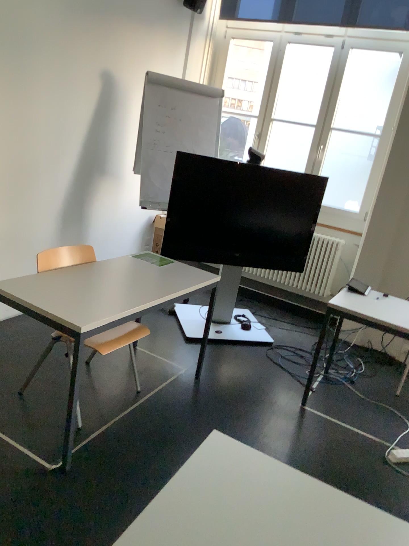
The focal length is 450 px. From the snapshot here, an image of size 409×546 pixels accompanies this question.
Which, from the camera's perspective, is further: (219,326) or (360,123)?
(360,123)

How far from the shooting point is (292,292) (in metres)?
4.66

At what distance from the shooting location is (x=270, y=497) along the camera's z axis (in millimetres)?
1135

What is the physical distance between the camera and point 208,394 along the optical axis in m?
2.85

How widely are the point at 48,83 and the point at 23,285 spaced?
1.63 meters

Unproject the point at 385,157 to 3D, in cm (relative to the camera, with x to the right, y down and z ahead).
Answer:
(153, -92, 379)

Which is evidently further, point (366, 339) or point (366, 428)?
point (366, 339)

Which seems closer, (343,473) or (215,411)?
(343,473)

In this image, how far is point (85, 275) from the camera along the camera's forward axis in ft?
8.05

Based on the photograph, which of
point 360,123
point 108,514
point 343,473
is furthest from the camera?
point 360,123

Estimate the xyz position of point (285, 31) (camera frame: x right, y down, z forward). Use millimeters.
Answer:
(781, -2243, 4320)

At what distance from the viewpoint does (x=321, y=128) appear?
14.5 ft

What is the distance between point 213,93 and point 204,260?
145 cm

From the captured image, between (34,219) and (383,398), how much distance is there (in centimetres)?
279

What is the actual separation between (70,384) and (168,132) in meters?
2.47

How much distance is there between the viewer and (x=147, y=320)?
3.78 metres

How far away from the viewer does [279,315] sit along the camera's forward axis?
4406 mm

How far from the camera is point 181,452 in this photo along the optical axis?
90.6 inches

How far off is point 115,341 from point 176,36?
10.5 feet

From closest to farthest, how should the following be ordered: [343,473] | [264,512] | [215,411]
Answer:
1. [264,512]
2. [343,473]
3. [215,411]

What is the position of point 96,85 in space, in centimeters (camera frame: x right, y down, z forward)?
(-83, -139, 347)

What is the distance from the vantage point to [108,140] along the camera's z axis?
12.5 feet

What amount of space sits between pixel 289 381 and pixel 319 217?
2.02 metres
